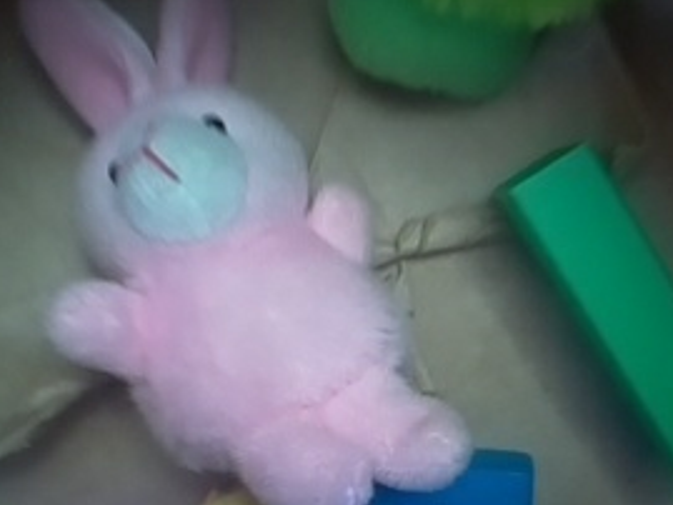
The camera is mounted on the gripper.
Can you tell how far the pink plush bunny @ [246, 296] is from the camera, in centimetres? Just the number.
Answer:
13.0
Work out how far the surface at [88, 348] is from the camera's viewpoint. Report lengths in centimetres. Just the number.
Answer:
12.8
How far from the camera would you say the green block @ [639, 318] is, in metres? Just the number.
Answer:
0.132
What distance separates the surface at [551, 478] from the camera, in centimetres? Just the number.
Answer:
16.7
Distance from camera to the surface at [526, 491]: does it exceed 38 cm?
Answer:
no
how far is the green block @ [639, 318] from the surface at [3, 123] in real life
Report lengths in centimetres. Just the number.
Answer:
13.0
